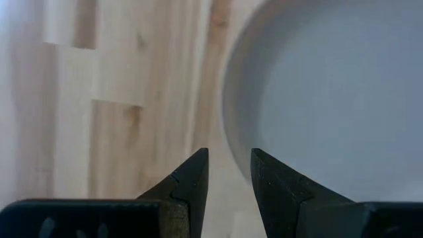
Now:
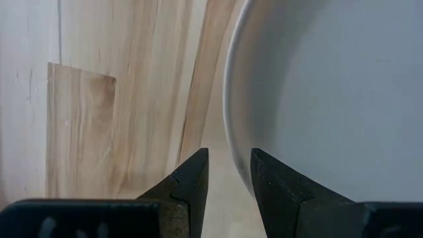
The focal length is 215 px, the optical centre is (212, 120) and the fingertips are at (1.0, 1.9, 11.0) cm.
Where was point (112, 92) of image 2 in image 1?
[140, 118]
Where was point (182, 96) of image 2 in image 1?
[190, 117]
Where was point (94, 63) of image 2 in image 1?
[126, 96]
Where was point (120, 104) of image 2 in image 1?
[146, 126]
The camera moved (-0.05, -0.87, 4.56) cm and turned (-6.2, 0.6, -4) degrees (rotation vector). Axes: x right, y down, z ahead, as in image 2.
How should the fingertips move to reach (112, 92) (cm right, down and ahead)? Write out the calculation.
Same point in image 1: (140, 118)
Lens distortion: small
Corrected for the turn = (140, 118) rotated by (6.2, -0.6, 4) degrees = (138, 89)
Shift in x = 138 - 112 = 26 px
Pixels from centre = 138 - 212 = -74 px
Depth = (focal length * move right - pixels from centre * move ahead) / shift = (215 * (-0.05) - (-74) * 4.56) / 26 = (-10.75 - (-337.44)) / 26 = 326.69 / 26 = 12.6 cm
Right of the camera = (x - centre x) * depth / focal length = (112 - 212) * 12.6 / 215 = -5.9 cm
Down from the camera = (y - centre y) * depth / focal length = (92 - 120) * 12.6 / 215 = -1.6 cm
From the fingertips = (right, down, depth) - fingertips = (-5.9, -1.6, 12.6) - (1.0, 1.9, 11.0) = (-6.9, -3.5, 1.6) cm
Between the fingers? no
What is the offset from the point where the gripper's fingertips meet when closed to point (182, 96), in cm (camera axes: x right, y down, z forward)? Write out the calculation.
Same point in image 1: (190, 117)
Lens distortion: small
Corrected for the turn = (190, 117) rotated by (6.2, -0.6, 4) degrees = (189, 92)
Shift in x = 189 - 182 = 7 px, too small to triangulate
Depth by eye ~ 12.8 cm
Right of the camera = (x - centre x) * depth / focal length = (182 - 212) * 12.8 / 215 = -1.8 cm
Down from the camera = (y - centre y) * depth / focal length = (96 - 120) * 12.8 / 215 = -1.4 cm
From the fingertips = (right, down, depth) - fingertips = (-1.8, -1.4, 12.8) - (1.0, 1.9, 11.0) = (-2.8, -3.3, 1.8) cm
Between the fingers? no
